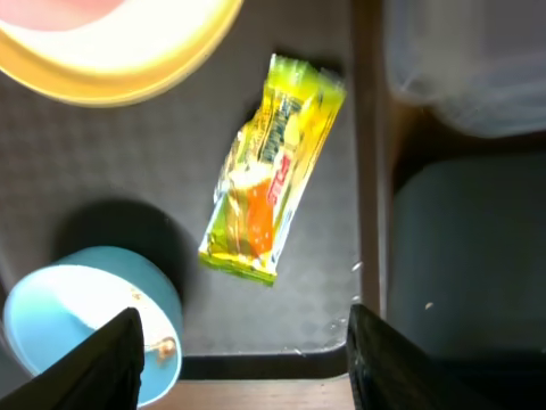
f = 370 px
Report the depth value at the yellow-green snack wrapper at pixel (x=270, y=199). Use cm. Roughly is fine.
22

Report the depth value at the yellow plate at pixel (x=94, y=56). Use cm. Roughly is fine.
21

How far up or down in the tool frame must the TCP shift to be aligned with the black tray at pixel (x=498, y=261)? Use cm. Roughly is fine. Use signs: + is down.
6

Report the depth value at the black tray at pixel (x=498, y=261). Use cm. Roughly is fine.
23

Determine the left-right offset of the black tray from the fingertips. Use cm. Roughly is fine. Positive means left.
-16

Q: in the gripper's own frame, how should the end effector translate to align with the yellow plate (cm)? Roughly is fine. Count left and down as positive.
[8, -6]

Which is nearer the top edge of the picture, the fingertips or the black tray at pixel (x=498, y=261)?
the black tray at pixel (x=498, y=261)

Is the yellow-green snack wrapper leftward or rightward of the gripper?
right

